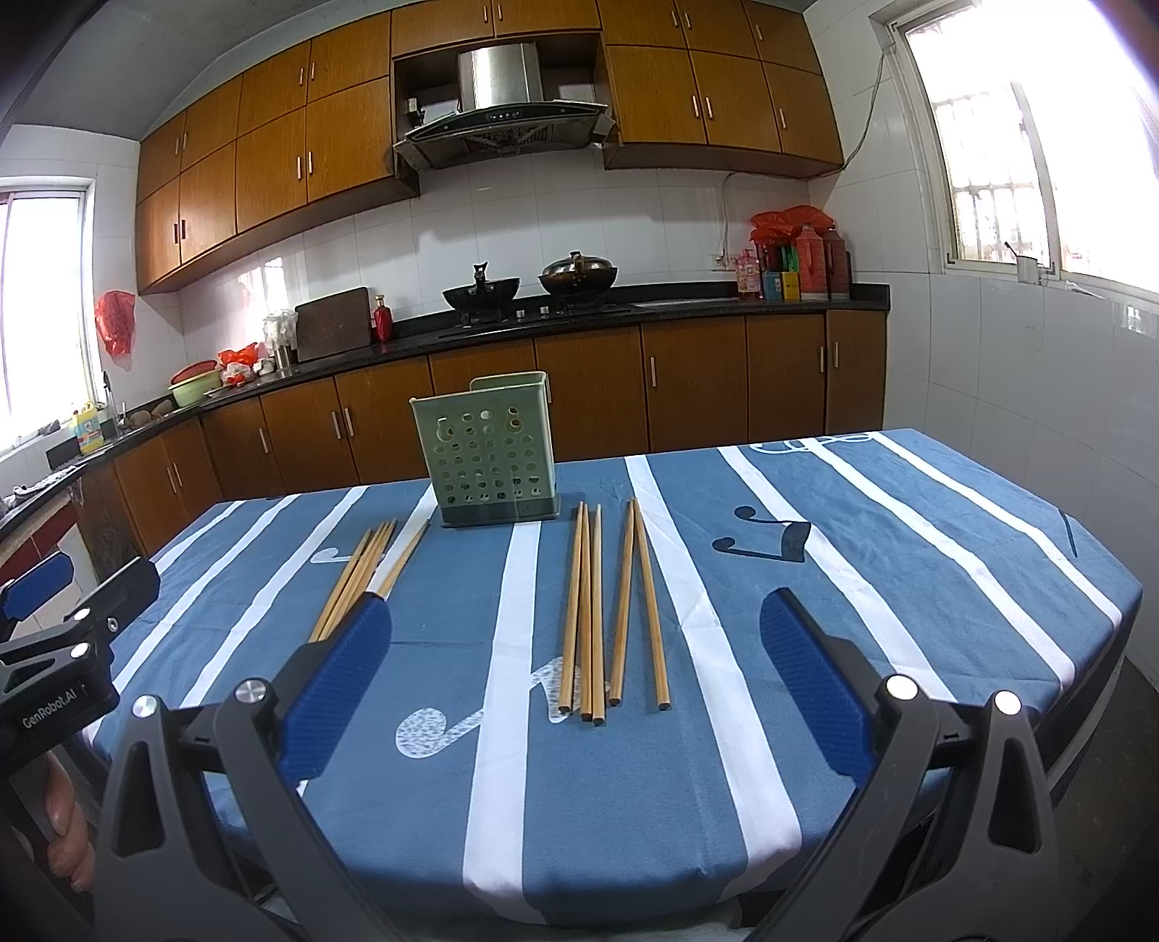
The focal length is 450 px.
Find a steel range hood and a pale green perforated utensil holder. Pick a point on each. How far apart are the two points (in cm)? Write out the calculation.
Steel range hood: at (505, 119), depth ≈ 126.4 cm
Pale green perforated utensil holder: at (484, 440), depth ≈ 42.0 cm
Offset across the image ≈ 130.3 cm
Depth offset = 126.4 - 42.0 = 84.4 cm
Straight-line distance = √(offset across the image² + depth offset²) = √(130.3² + 84.4²) = 155.2 cm
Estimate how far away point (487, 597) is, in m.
0.34
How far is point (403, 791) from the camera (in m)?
0.18
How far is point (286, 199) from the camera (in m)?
1.30
